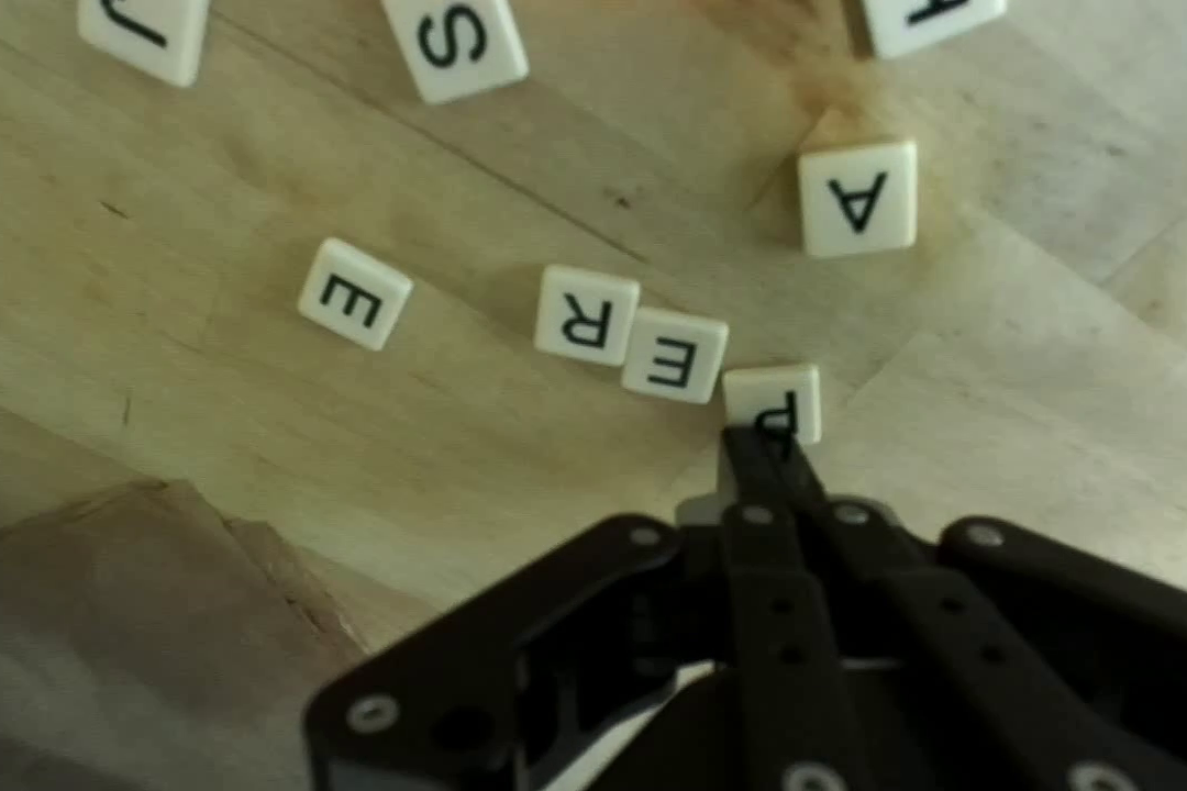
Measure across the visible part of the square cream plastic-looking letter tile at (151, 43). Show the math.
Real size ≈ 1.9 cm
Edges: (91, 43), (202, 43)
Size in the image = 202 − 91 = 111 px
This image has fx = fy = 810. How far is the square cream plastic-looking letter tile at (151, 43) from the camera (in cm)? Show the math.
Distance from the camera = focal length × real size / size in the image = 810 × 1.9 / 111 = 13.9 cm
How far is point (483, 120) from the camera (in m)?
0.141
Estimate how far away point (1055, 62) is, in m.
0.125
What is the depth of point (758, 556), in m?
0.112
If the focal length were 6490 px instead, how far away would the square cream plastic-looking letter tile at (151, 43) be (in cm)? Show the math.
Distance from the camera = focal length × real size / size in the image = 6490 × 1.9 / 111 = 111.1 cm
